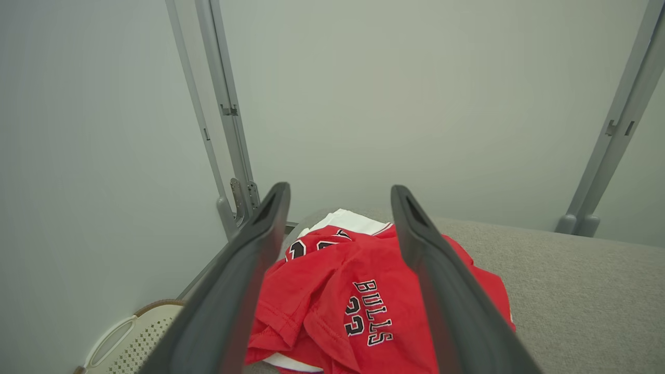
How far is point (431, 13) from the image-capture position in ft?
1.516

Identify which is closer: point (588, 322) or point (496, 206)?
point (588, 322)

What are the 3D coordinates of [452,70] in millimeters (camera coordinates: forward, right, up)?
(504, 246, 225)

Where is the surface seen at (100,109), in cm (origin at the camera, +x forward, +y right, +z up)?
(42.1, -40.4, 12.6)

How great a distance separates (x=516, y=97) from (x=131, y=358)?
95.9 centimetres

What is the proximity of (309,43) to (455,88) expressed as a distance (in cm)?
31.9

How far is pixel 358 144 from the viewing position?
61.4 centimetres

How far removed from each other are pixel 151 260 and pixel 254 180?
0.307 m

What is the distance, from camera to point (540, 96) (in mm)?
504

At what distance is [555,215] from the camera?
2.071 feet

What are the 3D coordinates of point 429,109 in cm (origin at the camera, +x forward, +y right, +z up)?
(54.9, 21.5, 15.6)

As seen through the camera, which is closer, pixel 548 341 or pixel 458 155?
pixel 548 341

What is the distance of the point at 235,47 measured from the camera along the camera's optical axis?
0.538 m

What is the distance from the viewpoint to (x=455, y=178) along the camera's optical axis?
24.39 inches

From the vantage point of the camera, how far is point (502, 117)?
534 mm

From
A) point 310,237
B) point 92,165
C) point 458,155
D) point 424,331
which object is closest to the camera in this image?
point 424,331

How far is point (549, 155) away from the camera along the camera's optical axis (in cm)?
56.0

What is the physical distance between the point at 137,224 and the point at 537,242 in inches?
28.67

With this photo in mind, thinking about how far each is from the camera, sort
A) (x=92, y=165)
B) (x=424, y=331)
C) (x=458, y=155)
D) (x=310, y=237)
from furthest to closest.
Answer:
(x=458, y=155)
(x=92, y=165)
(x=310, y=237)
(x=424, y=331)

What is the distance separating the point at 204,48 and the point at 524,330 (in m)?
0.718

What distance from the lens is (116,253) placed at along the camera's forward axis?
0.474m

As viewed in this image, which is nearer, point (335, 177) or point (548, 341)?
point (548, 341)

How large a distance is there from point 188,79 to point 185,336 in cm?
66.6
